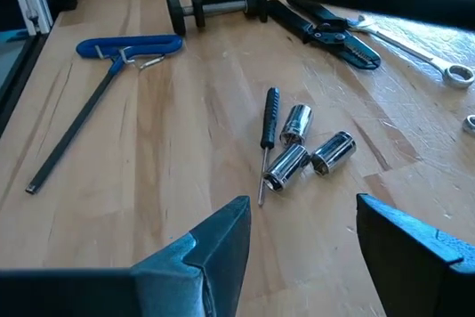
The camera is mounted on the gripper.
Q1. Find the offset of the small screwdriver located at x=268, y=121 from the fingertip point, expressed in the gripper frame. Reply in plain English.
A1. The move is 1.7 centimetres to the left, 0.9 centimetres up and 10.0 centimetres forward.

